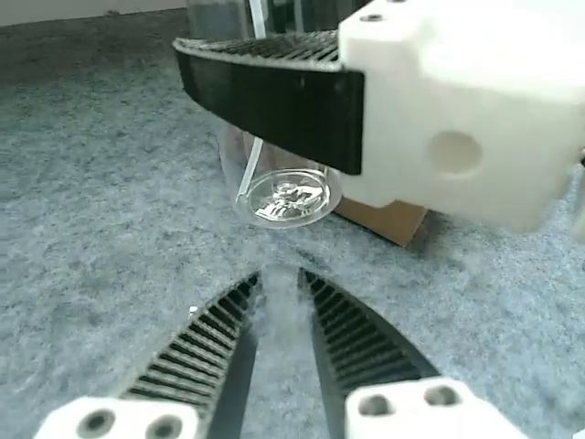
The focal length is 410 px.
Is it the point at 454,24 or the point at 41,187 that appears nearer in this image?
the point at 454,24

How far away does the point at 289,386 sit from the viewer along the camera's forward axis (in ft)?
0.658

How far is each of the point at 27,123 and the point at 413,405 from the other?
0.318 meters

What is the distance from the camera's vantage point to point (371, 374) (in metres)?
0.090

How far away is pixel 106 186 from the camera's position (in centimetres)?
26.6

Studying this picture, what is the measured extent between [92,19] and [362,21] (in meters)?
0.424

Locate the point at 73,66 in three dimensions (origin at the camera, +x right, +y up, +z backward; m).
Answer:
(-0.184, 0.129, -0.348)

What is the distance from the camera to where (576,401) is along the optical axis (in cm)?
22.1

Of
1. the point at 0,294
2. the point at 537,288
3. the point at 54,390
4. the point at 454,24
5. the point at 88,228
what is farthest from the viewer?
the point at 537,288

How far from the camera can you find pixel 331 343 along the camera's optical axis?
3.96 inches

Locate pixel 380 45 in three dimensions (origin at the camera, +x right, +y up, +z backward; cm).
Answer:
(1.4, 2.8, -6.6)

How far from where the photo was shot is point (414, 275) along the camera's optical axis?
0.851 feet

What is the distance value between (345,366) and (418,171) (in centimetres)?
4.7

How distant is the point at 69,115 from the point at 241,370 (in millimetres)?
279

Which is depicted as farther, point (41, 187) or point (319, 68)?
point (41, 187)

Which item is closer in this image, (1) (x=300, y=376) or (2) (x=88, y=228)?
(1) (x=300, y=376)

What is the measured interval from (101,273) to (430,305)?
7.39 inches

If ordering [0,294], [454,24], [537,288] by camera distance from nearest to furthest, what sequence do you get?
[454,24]
[0,294]
[537,288]

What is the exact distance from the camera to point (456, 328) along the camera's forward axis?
23.9 centimetres

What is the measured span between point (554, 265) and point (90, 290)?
0.966ft

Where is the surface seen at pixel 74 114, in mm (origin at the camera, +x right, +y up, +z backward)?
(-161, 78, -307)

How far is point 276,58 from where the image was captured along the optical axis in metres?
0.085

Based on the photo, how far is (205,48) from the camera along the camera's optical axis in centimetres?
10.5
